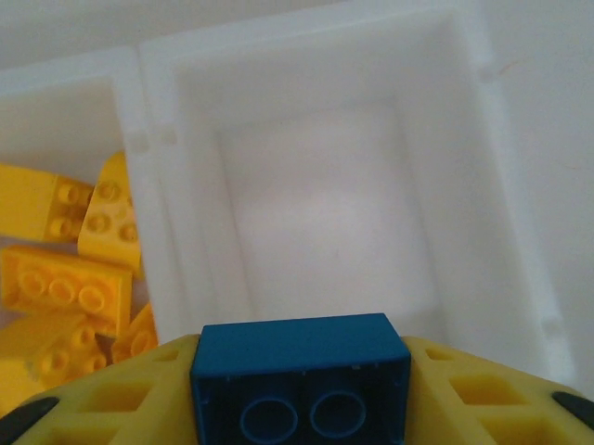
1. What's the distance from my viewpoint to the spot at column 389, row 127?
About 7.9 in.
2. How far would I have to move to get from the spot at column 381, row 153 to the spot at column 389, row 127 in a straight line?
About 0.6 in.
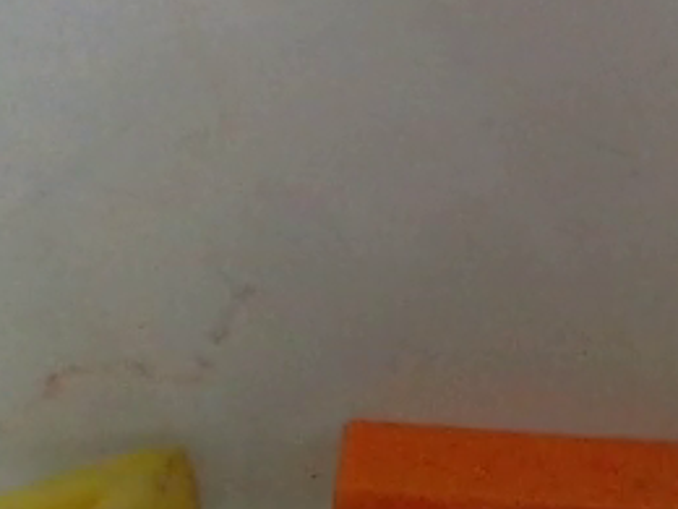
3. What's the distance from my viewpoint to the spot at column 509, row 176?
About 3.3 in.
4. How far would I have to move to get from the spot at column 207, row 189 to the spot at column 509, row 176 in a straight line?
About 1.0 in.
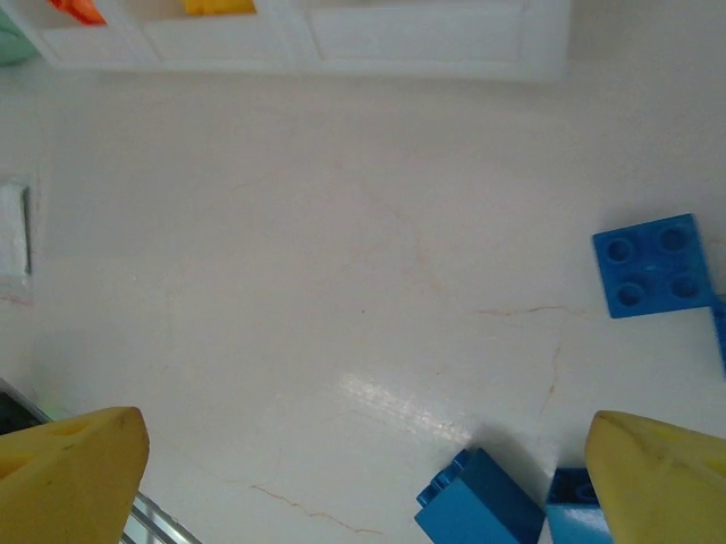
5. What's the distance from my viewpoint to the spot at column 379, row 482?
About 9.2 in.
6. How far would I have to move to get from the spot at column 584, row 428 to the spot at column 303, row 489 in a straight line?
About 6.4 in.
